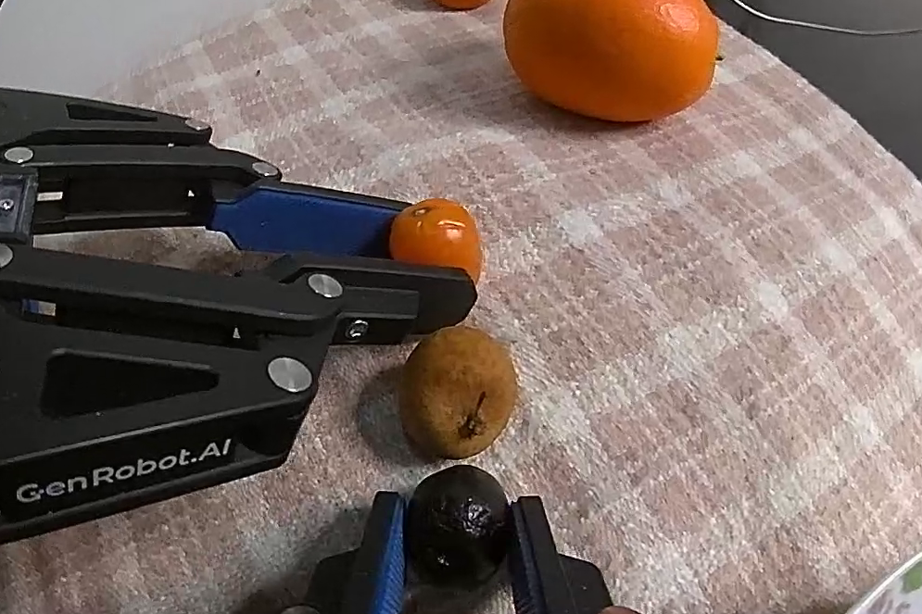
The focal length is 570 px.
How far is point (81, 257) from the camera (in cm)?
7.7
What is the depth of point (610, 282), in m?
0.16
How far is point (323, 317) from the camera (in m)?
0.10
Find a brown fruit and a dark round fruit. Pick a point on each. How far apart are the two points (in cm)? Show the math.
Brown fruit: at (459, 382), depth ~ 12.2 cm
Dark round fruit: at (459, 508), depth ~ 11.3 cm
Difference in the image plane ~ 2.5 cm
Depth difference = 12.2 - 11.3 = 0.9 cm
Distance = sqrt(difference in the image plane**2 + depth difference**2) = sqrt(2.5**2 + 0.9**2) = 2.7 cm
